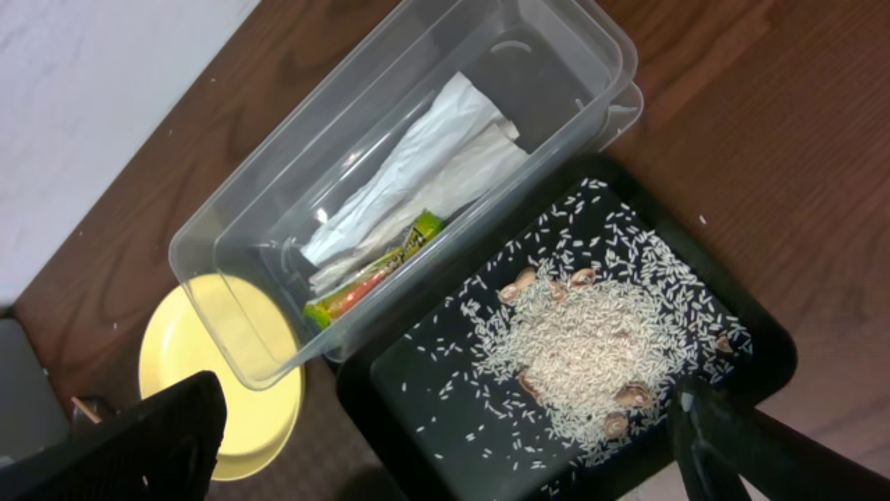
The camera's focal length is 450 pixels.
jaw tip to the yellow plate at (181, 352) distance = 441 mm
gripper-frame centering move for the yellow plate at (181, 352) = 261 mm left, 208 mm down
